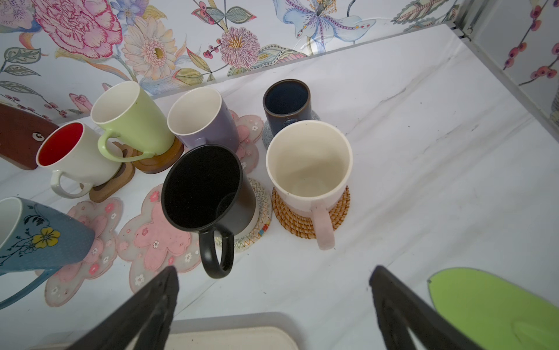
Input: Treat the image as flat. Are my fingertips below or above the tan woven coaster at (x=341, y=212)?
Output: The fingertips appear below the tan woven coaster at (x=341, y=212) in the image.
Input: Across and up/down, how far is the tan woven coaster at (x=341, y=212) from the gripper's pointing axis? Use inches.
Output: Aligning the claw with the tan woven coaster at (x=341, y=212) in the gripper frame takes 3.7 in right and 3.1 in down.
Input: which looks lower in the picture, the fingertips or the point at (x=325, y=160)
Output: In the picture, the fingertips appear lower than the point at (x=325, y=160).
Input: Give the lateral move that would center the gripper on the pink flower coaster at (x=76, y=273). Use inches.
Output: It comes to 11.8 in left.
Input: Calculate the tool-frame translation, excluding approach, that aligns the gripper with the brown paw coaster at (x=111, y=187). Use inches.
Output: The gripper should go 11.6 in left and 4.4 in down.
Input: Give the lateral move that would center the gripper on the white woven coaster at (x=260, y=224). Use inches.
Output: It comes to 0.6 in left.
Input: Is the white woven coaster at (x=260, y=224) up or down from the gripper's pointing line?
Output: Shift down.
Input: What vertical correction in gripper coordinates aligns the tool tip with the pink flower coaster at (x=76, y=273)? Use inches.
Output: Shift 7.4 in down.
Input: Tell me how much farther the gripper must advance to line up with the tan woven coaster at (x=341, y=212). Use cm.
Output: About 14.0 cm along the axis.
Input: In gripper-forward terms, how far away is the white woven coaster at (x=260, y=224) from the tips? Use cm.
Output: 14.7 cm from the fingertips.
